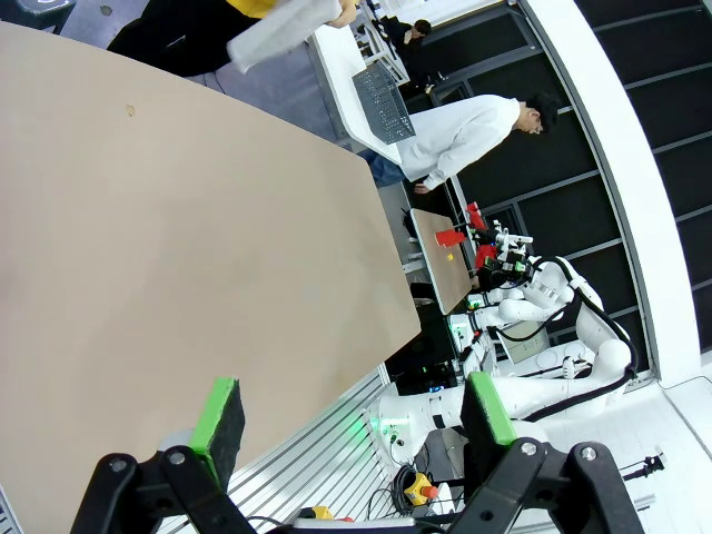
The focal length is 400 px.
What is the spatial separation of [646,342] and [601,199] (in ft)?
5.30

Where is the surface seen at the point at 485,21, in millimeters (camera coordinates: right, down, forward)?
(1419, -2730, 3627)

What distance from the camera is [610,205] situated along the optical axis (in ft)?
11.67

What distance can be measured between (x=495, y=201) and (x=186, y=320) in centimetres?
402.0

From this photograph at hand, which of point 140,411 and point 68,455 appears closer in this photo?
point 68,455

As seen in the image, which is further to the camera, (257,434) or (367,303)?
(367,303)

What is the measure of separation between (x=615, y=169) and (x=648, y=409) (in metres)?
2.38

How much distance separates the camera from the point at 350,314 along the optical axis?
86.0 centimetres

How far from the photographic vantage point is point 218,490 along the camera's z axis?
86mm

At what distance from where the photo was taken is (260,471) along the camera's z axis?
0.66 meters

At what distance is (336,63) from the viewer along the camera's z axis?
1.41 meters

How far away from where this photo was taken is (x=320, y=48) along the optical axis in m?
1.33

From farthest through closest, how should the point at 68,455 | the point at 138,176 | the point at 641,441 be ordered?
1. the point at 641,441
2. the point at 138,176
3. the point at 68,455

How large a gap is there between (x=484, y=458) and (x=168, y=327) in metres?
0.41

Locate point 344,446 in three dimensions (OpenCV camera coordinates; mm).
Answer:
(-25, 417, 918)

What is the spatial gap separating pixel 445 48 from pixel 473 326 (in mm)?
3208

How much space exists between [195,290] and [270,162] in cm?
35.5

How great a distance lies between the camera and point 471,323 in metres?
2.22

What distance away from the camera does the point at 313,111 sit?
3024 millimetres

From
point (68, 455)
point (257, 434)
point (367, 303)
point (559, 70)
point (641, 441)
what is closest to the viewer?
point (68, 455)

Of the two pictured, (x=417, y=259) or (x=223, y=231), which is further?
(x=417, y=259)

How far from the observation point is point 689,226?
10.051ft

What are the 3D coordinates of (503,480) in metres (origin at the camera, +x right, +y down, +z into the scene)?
(0.037, 0.051, 0.087)
